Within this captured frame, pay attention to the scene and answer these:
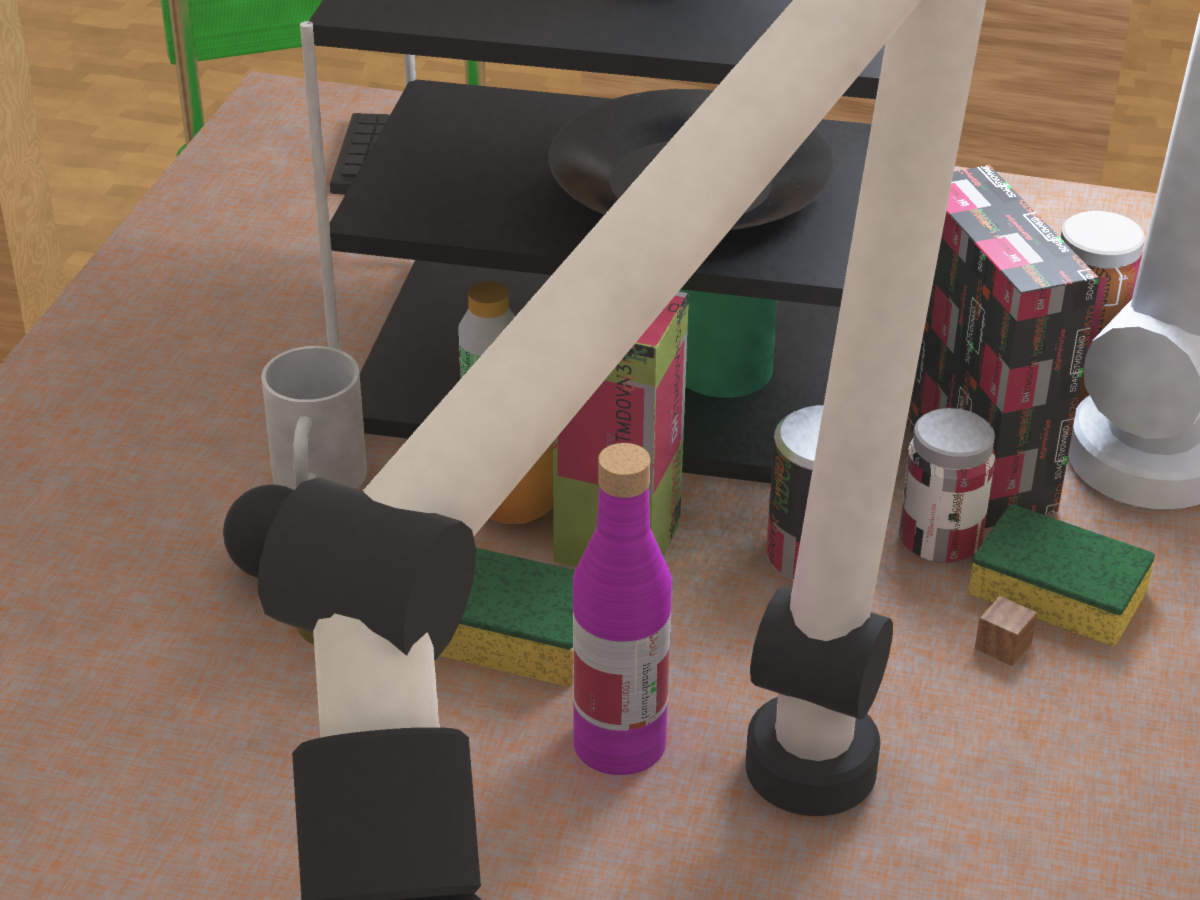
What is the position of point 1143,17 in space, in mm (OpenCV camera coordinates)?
(1055, -840, 4124)

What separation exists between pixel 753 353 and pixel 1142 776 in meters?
0.456

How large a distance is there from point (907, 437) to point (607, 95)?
2.001 meters

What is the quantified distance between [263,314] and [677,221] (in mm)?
860

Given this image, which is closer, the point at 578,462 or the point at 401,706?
the point at 401,706

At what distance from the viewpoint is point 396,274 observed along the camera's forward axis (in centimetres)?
181.1

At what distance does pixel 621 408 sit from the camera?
1.410m

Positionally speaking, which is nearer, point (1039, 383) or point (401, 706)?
point (401, 706)

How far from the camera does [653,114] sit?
64.49 inches

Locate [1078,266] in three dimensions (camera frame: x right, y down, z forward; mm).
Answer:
(326, -125, 1447)

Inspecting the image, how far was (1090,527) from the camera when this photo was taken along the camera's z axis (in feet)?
5.079

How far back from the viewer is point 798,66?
100.7 centimetres

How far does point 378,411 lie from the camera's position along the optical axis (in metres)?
1.630

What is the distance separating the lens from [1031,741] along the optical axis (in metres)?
1.375

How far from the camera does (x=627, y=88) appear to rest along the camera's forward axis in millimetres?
3517

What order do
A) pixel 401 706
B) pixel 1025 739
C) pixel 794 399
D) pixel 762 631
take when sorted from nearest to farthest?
1. pixel 401 706
2. pixel 762 631
3. pixel 1025 739
4. pixel 794 399

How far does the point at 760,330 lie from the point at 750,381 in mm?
46
